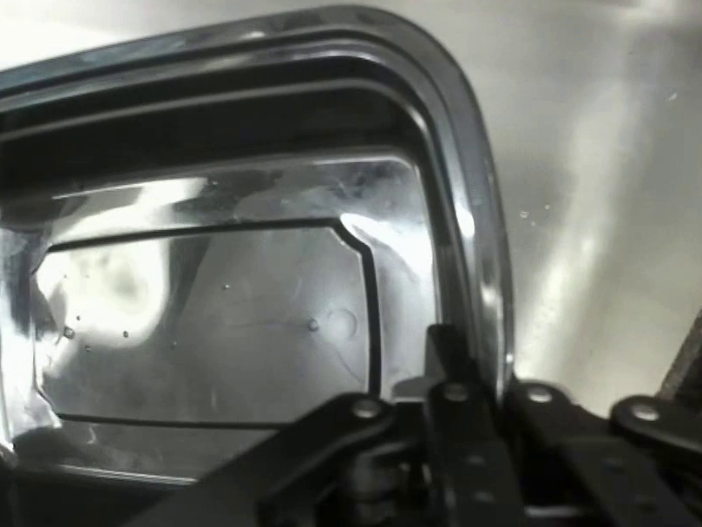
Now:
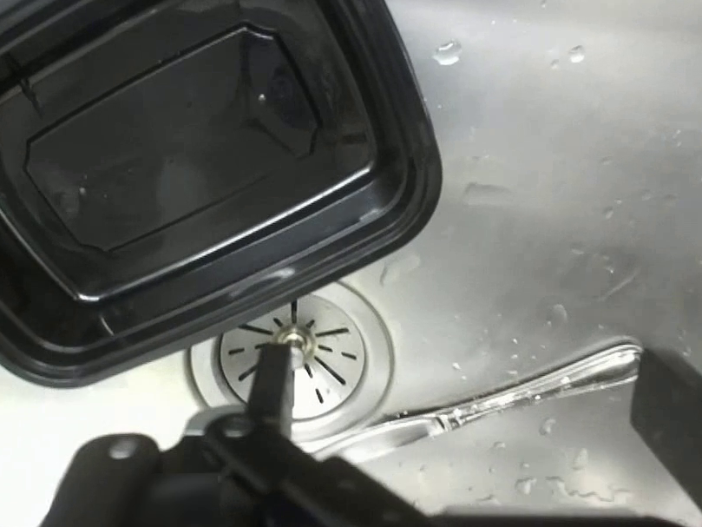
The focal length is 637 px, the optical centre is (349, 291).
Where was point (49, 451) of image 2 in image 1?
hidden
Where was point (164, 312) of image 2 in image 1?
hidden
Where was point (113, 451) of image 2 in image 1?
on the gripper
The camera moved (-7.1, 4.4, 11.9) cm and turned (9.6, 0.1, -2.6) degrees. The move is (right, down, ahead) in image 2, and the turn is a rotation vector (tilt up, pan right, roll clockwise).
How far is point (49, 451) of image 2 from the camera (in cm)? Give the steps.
Match in image 1: hidden, so can't triangulate
Depth by eye ≈ 37.0 cm
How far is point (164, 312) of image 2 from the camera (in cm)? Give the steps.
Match in image 1: hidden, so can't triangulate
Depth by eye ≈ 32.1 cm
